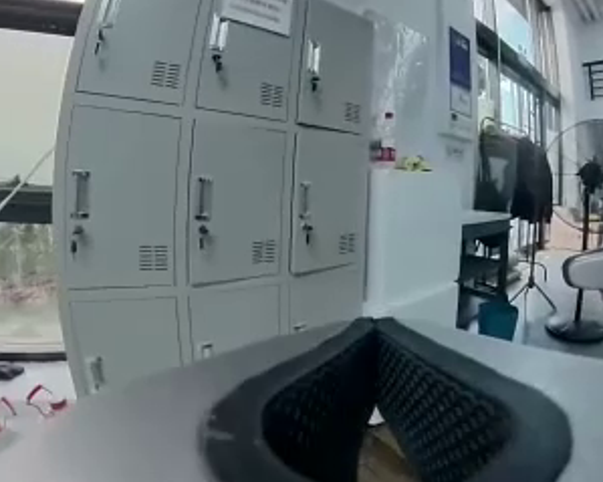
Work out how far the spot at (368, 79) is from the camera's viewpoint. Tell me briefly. I'd estimate 96.1 centimeters.
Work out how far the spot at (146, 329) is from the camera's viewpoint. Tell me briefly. I'd estimate 79.1 centimeters.
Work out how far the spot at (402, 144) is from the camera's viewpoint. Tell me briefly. I'd estimate 115.2 centimeters.
